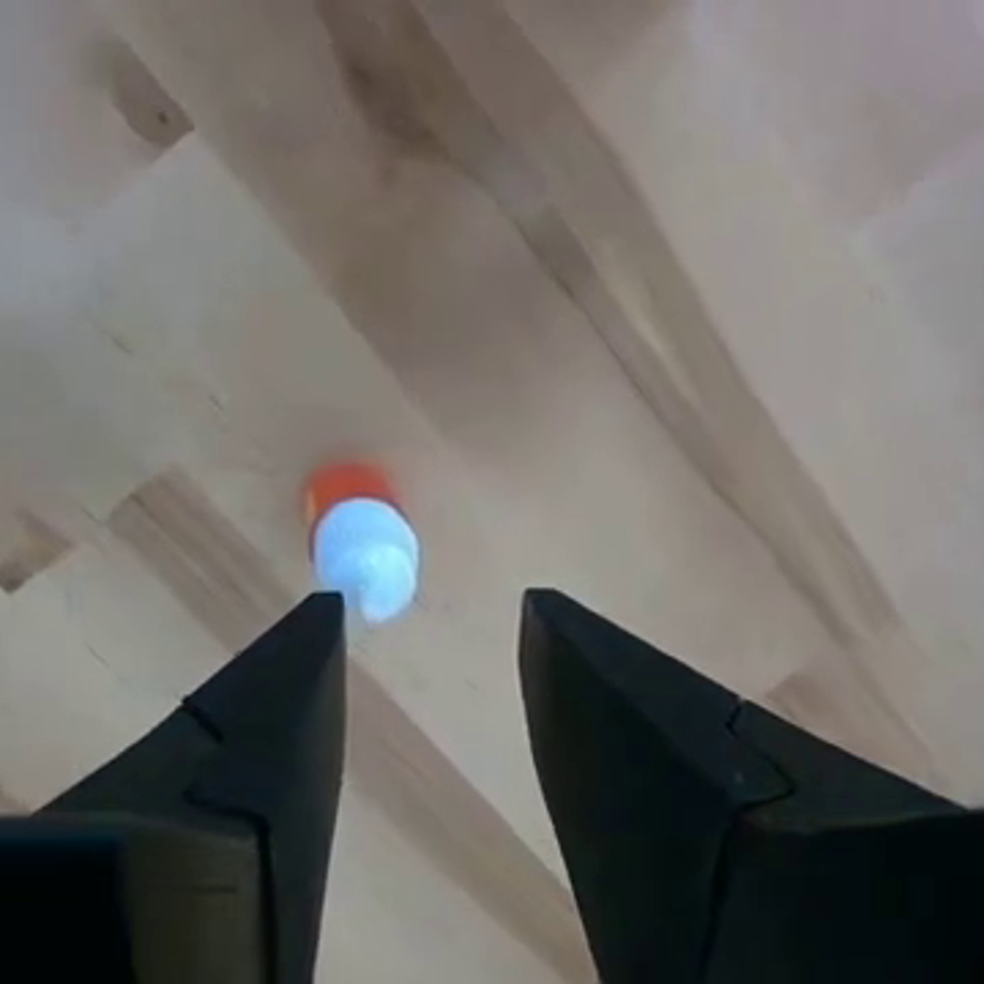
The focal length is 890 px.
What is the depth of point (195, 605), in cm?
18.5
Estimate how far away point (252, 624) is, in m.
0.188
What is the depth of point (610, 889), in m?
0.079
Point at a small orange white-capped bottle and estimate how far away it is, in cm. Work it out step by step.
Pixel: (359, 548)
Edge pixels: (310, 548), (415, 537)
Size in pixels = sqrt((415 - 310)**2 + (548 - 537)**2) = 106 px
Actual size ~ 1.9 cm
Depth = focal length * actual size / size in pixels = 890 * 1.9 / 106 = 16.0 cm
